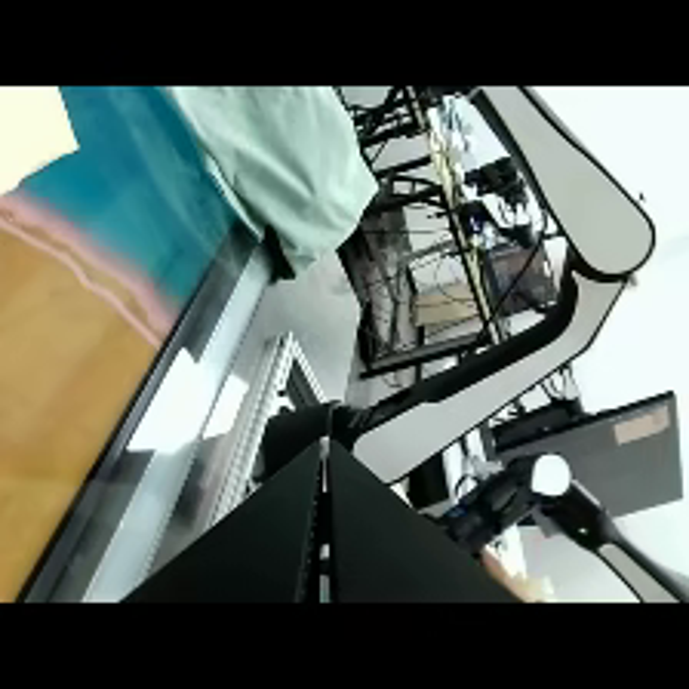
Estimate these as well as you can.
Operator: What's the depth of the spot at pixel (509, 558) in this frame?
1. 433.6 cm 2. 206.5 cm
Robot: 2
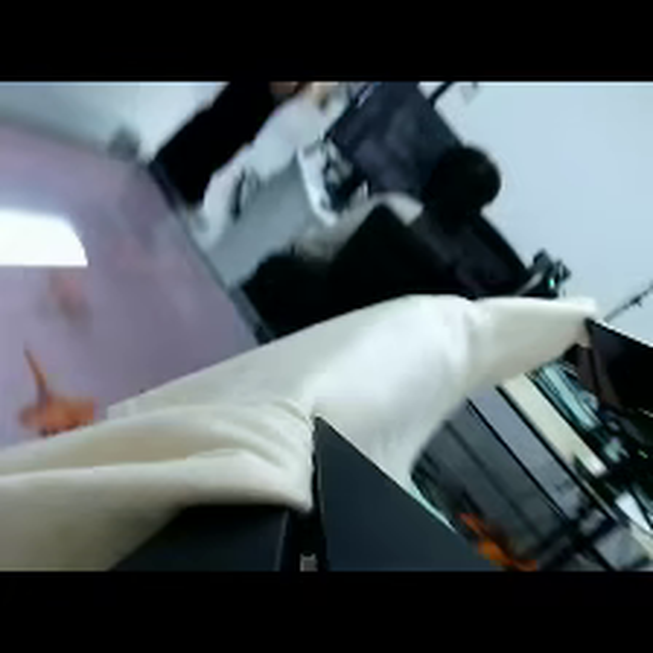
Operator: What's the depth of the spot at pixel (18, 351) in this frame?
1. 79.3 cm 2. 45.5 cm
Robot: 1
